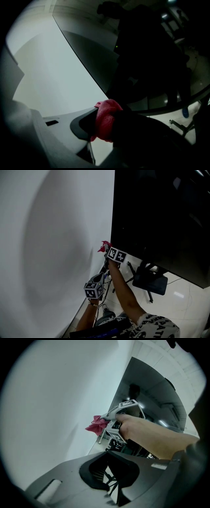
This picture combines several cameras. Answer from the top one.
Compute the depth of the spot at pixel (98, 120) in camera coordinates. Report lengths in inches.

3.1

